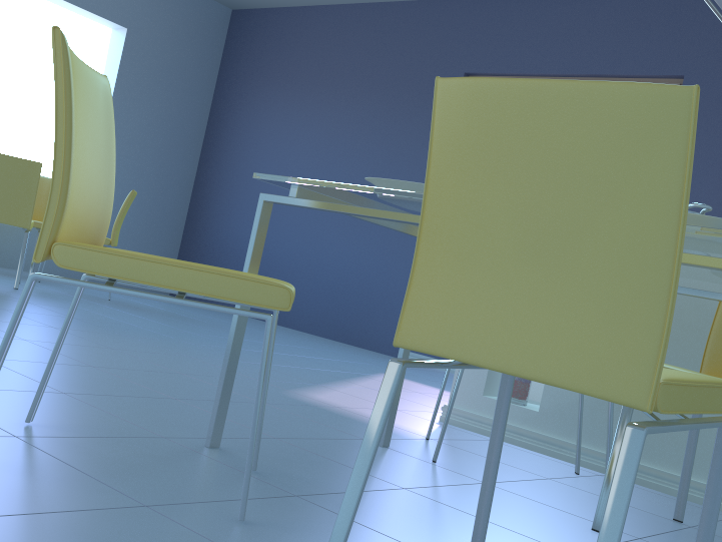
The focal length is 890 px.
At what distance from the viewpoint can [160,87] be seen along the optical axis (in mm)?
7123

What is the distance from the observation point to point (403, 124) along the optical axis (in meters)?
6.28

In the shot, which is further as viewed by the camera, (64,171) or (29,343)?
(29,343)

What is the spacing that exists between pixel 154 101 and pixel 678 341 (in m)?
5.33

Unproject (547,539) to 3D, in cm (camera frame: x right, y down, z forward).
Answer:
(36, 52, 174)

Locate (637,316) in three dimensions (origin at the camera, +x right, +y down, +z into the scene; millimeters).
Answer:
(321, 53, 1048)

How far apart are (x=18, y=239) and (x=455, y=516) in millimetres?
5367

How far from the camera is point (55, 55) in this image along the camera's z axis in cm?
138

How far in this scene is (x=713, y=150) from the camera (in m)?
4.96

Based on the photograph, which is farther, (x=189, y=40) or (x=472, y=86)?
(x=189, y=40)

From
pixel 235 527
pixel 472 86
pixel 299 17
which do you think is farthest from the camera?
pixel 299 17

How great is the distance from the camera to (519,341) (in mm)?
1111

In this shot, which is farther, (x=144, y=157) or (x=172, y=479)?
(x=144, y=157)

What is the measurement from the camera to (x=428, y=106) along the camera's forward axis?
617 cm

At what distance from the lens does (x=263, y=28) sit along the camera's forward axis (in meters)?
7.30

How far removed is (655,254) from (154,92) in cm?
652

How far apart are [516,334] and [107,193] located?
0.91 meters

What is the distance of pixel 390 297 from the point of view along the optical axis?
20.1 feet

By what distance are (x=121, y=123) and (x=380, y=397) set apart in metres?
6.12

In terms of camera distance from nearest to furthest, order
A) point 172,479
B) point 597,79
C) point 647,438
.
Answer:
point 172,479 → point 647,438 → point 597,79

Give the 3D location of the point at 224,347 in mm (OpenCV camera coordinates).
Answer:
(-636, 355, 4120)

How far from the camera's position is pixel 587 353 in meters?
1.07

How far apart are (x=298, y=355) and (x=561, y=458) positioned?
76.8 inches
